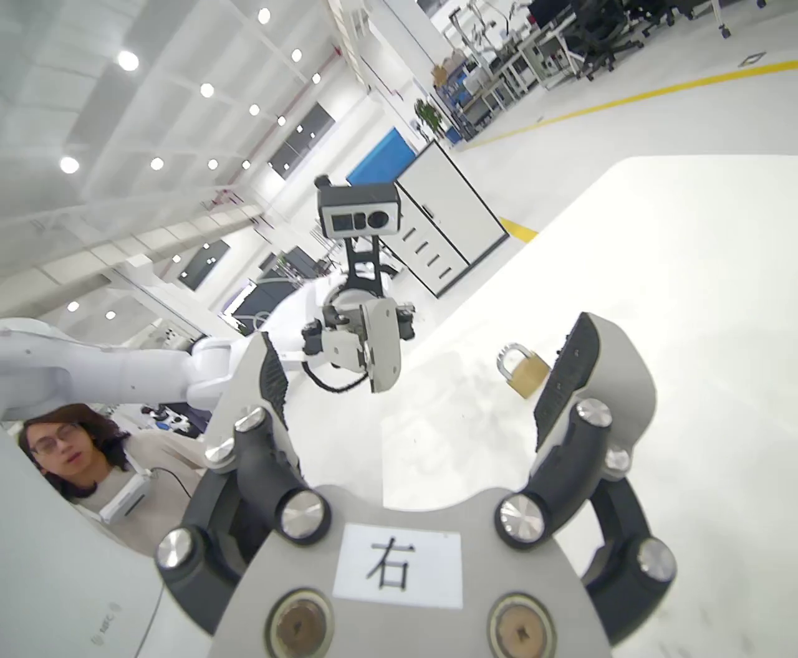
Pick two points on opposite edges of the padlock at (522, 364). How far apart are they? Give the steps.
Real size ≈ 4.2 cm
Opposite edges: (507, 382), (534, 352)
Apparent size = √((534 − 507)² + (382 − 352)²) = 40 px
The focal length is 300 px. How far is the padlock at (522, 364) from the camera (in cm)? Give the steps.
Distance from the camera = focal length × real size ÷ apparent size = 300 × 4.2 ÷ 40 = 31.5 cm
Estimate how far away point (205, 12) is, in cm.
275.1
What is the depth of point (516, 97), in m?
5.065
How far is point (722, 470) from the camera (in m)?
0.168
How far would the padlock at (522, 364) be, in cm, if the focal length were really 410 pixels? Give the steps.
Distance from the camera = focal length × real size ÷ apparent size = 410 × 4.2 ÷ 40 = 43.0 cm
